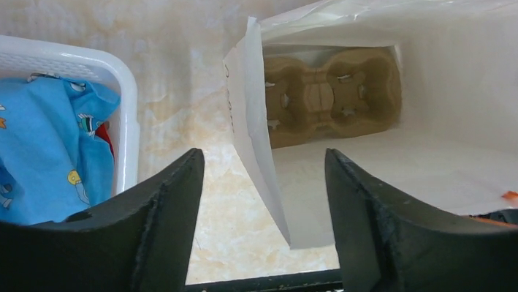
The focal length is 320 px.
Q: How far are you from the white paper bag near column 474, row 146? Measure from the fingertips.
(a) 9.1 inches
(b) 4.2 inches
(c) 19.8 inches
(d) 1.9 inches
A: a
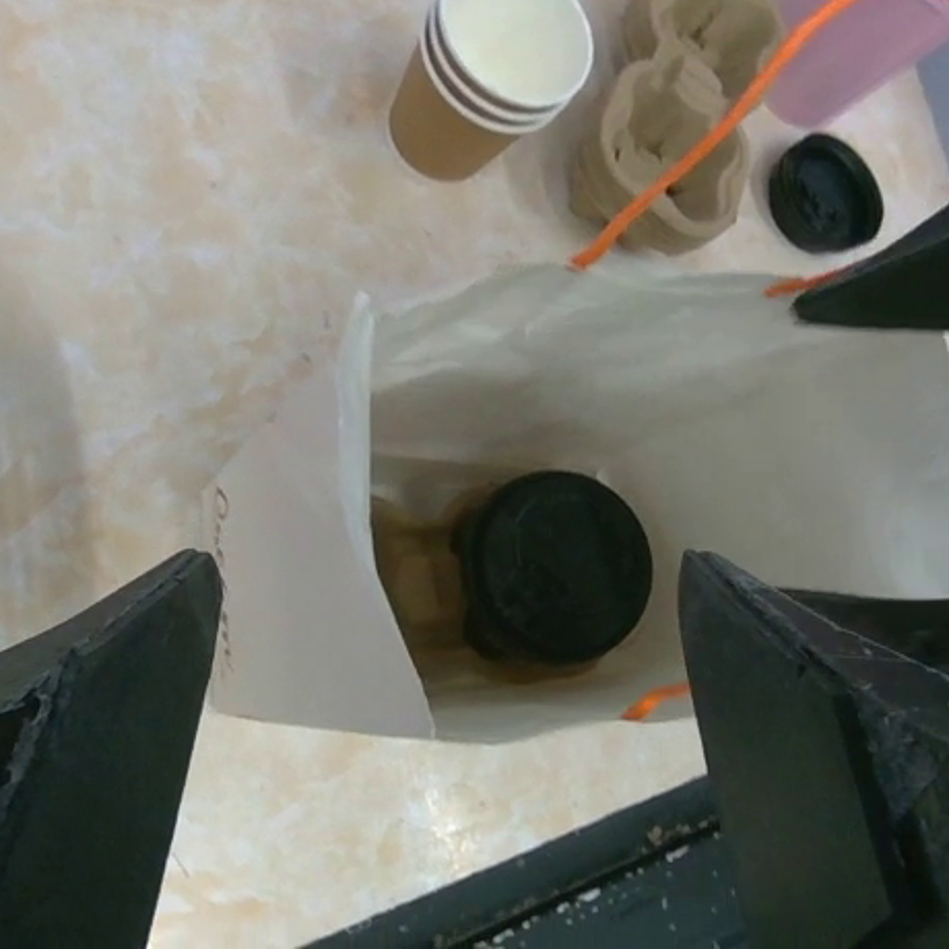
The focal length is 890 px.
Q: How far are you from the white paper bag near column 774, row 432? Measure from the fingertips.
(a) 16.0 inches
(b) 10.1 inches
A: b
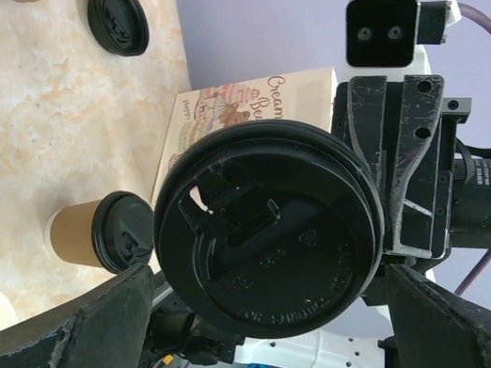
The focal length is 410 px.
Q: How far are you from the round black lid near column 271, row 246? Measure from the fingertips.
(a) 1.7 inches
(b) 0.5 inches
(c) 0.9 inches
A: b
